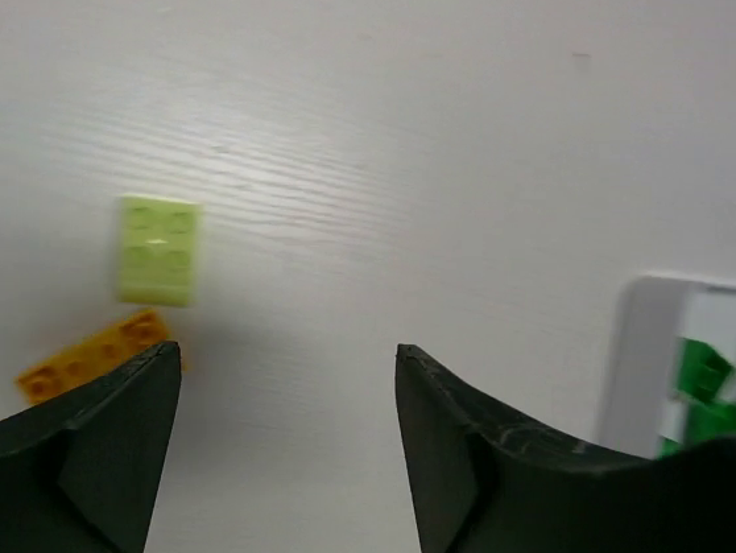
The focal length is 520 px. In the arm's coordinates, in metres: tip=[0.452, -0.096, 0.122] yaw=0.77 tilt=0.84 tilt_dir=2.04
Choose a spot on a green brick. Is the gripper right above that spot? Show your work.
Green brick: pixel (157, 226)
Going straight down, the gripper lands at: (229, 312)
Offset right in the picture ≈ -0.032 m
Offset up in the picture ≈ 0.039 m
Picture right, in the arm's axes = (cos(yaw), sin(yaw)) = (cos(0.77), sin(0.77)) = (0.718, 0.696)
Picture up, in the arm's axes = (-sin(yaw), cos(yaw)) = (-0.696, 0.718)
Move = offset right × picture right + offset up × picture up = -0.032 × (0.718, 0.696) + 0.039 × (-0.696, 0.718) = (-0.050, 0.006) m
Target = tip + move = (0.452, -0.096) + (-0.050, 0.006) = (0.402, -0.090) m
Distance to move = √((-0.050)² + 0.006²) = 0.050 m
Lined up (within 0.02 m)? 0.050 ≥ 0.02, so no
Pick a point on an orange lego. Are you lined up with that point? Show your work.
Orange lego: pixel (86, 360)
Going straight down, the gripper lands at: (229, 312)
Offset right in the picture ≈ -0.061 m
Offset up in the picture ≈ -0.016 m
Picture right, in the arm's axes = (cos(yaw), sin(yaw)) = (cos(0.77), sin(0.77)) = (0.718, 0.696)
Picture up, in the arm's axes = (-sin(yaw), cos(yaw)) = (-0.696, 0.718)
Move = offset right × picture right + offset up × picture up = -0.061 × (0.718, 0.696) + (-0.016) × (-0.696, 0.718) = (-0.033, -0.054) m
Target = tip + move = (0.452, -0.096) + (-0.033, -0.054) = (0.419, -0.150) m
Distance to move = √((-0.033)² + (-0.054)²) = 0.063 m
Lined up (within 0.02 m)? 0.063 ≥ 0.02, so no
